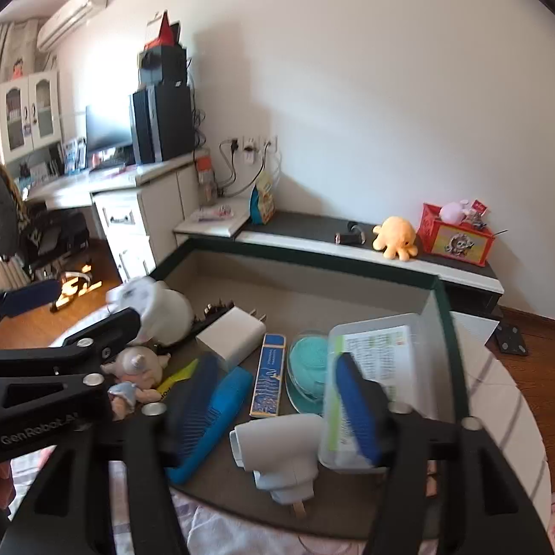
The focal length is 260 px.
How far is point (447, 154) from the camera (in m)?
0.876
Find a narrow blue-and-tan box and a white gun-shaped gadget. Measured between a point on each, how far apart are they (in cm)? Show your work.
Narrow blue-and-tan box: at (269, 376), depth ≈ 19.1 cm
White gun-shaped gadget: at (280, 448), depth ≈ 12.1 cm
Difference in the image plane ≈ 2.0 cm
Depth difference = 19.1 − 12.1 = 7.0 cm
Total distance = √(difference in the image plane² + depth difference²) = √(2.0² + 7.0²) = 7.3 cm
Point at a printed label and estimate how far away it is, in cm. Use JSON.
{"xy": [378, 354], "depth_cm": 13.4}
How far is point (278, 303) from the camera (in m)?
0.277
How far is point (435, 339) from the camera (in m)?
0.202
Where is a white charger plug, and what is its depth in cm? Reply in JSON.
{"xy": [233, 333], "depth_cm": 21.6}
